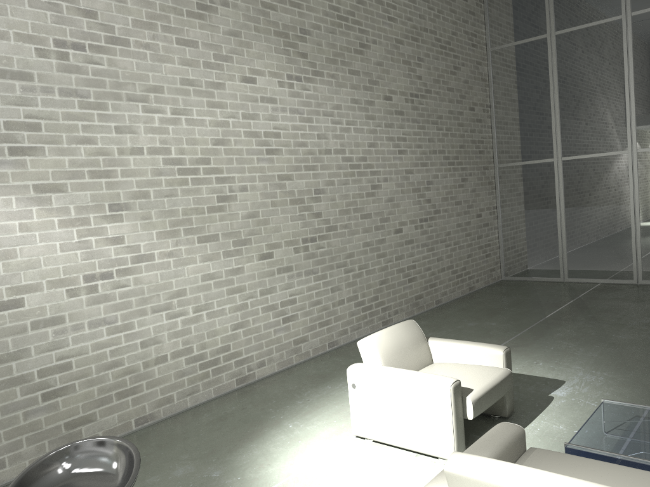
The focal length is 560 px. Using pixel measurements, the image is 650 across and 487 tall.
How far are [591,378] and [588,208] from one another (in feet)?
15.7

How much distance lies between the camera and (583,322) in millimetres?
6657

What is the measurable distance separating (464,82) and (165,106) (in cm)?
569

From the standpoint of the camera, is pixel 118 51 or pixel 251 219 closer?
pixel 118 51

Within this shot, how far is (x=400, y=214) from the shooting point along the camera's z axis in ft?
24.8

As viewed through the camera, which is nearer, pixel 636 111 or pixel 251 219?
pixel 251 219

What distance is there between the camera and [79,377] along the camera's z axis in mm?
4217

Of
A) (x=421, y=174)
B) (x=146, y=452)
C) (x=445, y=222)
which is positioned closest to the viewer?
(x=146, y=452)

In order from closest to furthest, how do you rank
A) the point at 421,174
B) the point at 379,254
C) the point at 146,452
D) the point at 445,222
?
the point at 146,452 < the point at 379,254 < the point at 421,174 < the point at 445,222

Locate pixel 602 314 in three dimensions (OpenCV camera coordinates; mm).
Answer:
(3433, 875, 6959)

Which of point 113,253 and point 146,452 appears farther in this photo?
point 113,253

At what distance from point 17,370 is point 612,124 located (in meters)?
8.41

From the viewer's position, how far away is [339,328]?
6.54 meters

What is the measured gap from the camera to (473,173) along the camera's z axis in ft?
30.2

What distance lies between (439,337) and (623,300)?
2.89 meters

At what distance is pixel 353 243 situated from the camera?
6.76 m

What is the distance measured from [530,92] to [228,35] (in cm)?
582

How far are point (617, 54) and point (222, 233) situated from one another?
22.1ft

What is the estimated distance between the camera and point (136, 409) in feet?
15.0

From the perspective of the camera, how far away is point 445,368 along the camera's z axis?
4.18 m

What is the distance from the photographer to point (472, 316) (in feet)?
24.4

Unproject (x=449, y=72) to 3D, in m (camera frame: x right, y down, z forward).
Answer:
(1.90, -2.62, 8.62)

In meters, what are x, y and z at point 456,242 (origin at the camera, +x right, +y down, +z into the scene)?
(2.05, -0.01, 8.74)
